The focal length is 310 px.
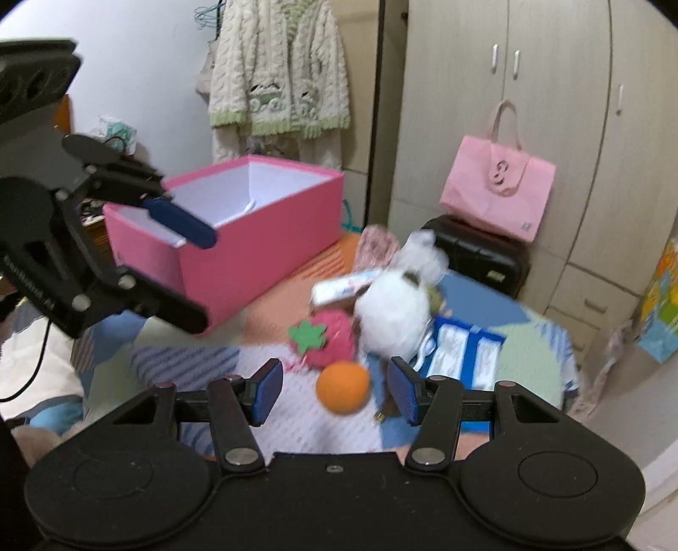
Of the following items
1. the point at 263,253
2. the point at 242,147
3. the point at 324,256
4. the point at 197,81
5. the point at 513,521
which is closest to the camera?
the point at 513,521

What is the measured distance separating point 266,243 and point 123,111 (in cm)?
136.9

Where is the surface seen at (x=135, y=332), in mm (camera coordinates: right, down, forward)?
(-224, 42, 303)

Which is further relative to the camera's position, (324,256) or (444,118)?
(444,118)

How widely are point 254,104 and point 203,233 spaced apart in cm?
94.6

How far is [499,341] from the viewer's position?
0.300 meters

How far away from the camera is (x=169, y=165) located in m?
1.353

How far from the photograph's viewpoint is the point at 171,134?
127.5 cm

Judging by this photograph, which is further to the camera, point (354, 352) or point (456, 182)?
point (456, 182)

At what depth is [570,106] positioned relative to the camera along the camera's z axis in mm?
616

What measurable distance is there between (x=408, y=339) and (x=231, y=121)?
940mm

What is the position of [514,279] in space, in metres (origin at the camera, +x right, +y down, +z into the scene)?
(0.511, -0.044, 0.794)

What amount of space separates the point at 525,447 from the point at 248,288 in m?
0.329

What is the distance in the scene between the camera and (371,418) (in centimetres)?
24.7

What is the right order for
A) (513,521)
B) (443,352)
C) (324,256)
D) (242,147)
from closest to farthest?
(513,521) → (443,352) → (324,256) → (242,147)

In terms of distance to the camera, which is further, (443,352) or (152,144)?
(152,144)

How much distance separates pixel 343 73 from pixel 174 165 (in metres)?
0.951

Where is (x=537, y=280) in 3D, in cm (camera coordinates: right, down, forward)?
(71.5, -5.0, 95.0)

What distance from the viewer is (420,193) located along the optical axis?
3.530ft

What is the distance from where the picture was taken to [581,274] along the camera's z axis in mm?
833

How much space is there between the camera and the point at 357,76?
3.500ft

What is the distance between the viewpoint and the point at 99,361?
26.2 cm

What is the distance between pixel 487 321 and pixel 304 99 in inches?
41.20
